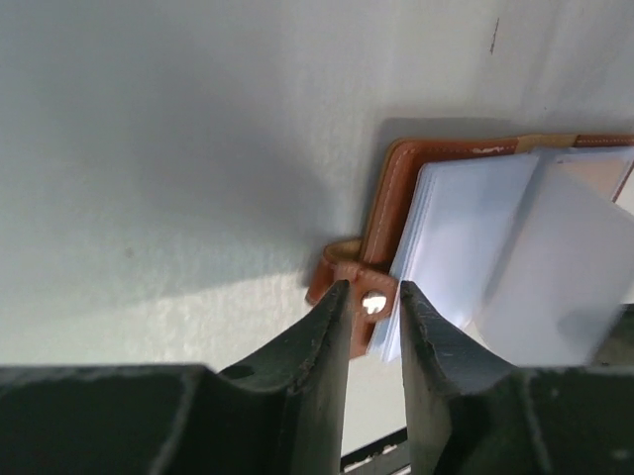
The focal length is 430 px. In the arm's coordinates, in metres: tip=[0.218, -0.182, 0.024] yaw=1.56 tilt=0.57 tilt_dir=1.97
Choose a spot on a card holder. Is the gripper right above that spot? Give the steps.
Card holder: pixel (354, 261)
Spot straight below the gripper: (364, 278)
Error right in the picture ≈ -0.001 m
Error up in the picture ≈ 0.003 m
Picture right, in the arm's axes = (cos(yaw), sin(yaw)) = (cos(1.56), sin(1.56)) = (0.011, 1.000)
Picture up, in the arm's axes = (-sin(yaw), cos(yaw)) = (-1.000, 0.011)
Move = error right · picture right + error up · picture up = -0.001 · (0.011, 1.000) + 0.003 · (-1.000, 0.011) = (-0.003, -0.001) m
Target = tip + move = (0.218, -0.182) + (-0.003, -0.001) = (0.215, -0.183) m
Distance to move = √((-0.003)² + (-0.001)²) = 0.003 m
Lined up (within 0.02 m)? 0.003 < 0.02, so yes
